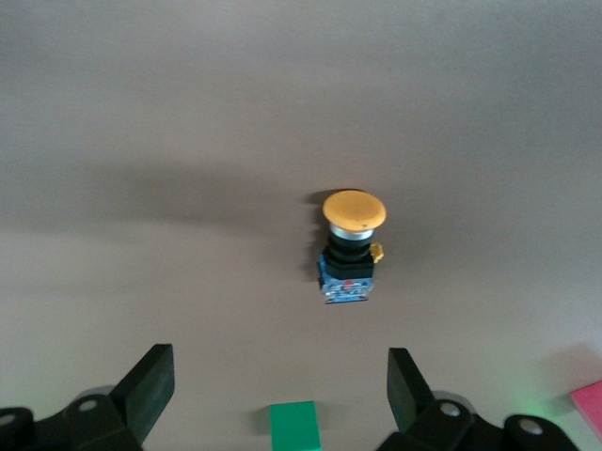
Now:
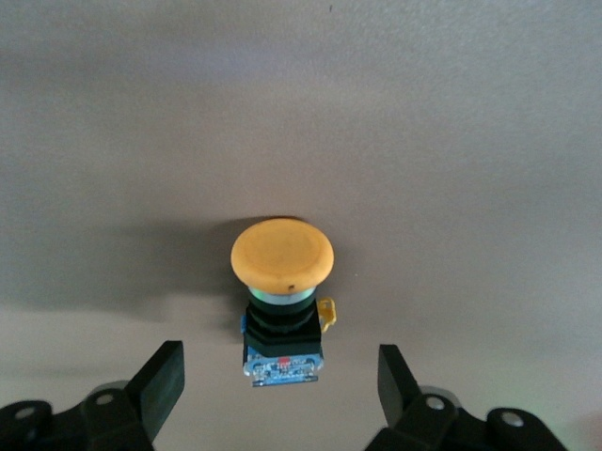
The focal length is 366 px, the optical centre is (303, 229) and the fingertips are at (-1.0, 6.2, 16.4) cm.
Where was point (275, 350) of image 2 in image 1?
[345, 274]
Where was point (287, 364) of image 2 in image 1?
[350, 285]
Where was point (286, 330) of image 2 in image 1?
[353, 259]
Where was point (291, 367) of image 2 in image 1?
[352, 288]
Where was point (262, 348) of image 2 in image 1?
[337, 272]
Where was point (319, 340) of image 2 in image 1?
[372, 268]
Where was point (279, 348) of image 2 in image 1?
[348, 272]
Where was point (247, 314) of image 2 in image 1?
[327, 249]
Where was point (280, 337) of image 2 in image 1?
[349, 264]
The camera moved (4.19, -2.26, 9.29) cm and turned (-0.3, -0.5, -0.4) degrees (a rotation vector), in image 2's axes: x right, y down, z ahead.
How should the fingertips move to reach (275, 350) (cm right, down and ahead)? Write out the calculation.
Match in image 1: (345, 274)
Lens distortion: small
With the camera's turn undone = (345, 274) rotated by (0.3, 0.5, 0.4) degrees = (348, 272)
Parallax in y = 272 - 350 = -78 px
Pixels from centre = 272 - 229 = 43 px
Depth = (focal length * move down - pixels from centre * move ahead) / parallax = (366 * (-2.26) - 43 * 9.29) / (-78) = (-827.16 - 399.47) / (-78) = -1226.63 / (-78) = 15.7 cm
Right of the camera = (x - centre x) * depth / focal length = (275 - 303) * 15.7 / 366 = -1.2 cm
Down from the camera = (y - centre y) * depth / focal length = (350 - 229) * 15.7 / 366 = 5.2 cm
From the fingertips = (right, down, depth) - fingertips = (-1.2, 5.2, 15.7) - (-1.0, 6.2, 16.4) = (-0.2, -1.0, -0.7) cm
If I closed now, would that point be between the fingertips? maybe
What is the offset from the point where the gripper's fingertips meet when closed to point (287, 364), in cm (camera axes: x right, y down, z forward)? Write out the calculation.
Match in image 1: (350, 285)
Lens distortion: small
With the camera's turn undone = (350, 285) rotated by (0.3, 0.5, 0.4) degrees = (353, 283)
Parallax in y = 283 - 364 = -81 px
Pixels from centre = 283 - 229 = 54 px
Depth = (focal length * move down - pixels from centre * move ahead) / parallax = (366 * (-2.26) - 54 * 9.29) / (-81) = (-827.16 - 501.66) / (-81) = -1328.82 / (-81) = 16.4 cm
Right of the camera = (x - centre x) * depth / focal length = (287 - 303) * 16.4 / 366 = -0.7 cm
Down from the camera = (y - centre y) * depth / focal length = (364 - 229) * 16.4 / 366 = 6.0 cm
From the fingertips = (right, down, depth) - fingertips = (-0.7, 6.0, 16.4) - (-1.0, 6.2, 16.4) = (0.3, -0.2, 0.0) cm
If I closed now, would that point be between the fingertips? yes
